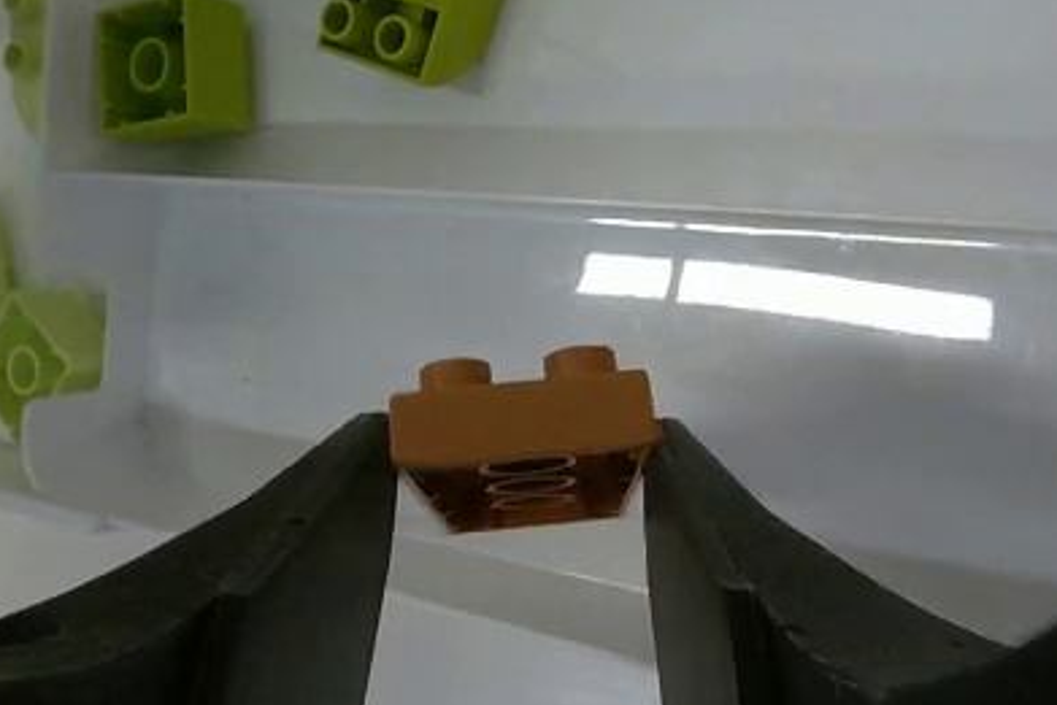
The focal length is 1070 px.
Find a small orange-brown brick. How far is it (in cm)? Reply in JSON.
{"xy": [523, 411], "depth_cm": 13.2}
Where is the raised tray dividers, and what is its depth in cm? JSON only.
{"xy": [750, 179], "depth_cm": 20.8}
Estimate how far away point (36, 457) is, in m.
0.257
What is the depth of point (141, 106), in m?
0.262
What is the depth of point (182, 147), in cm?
27.0
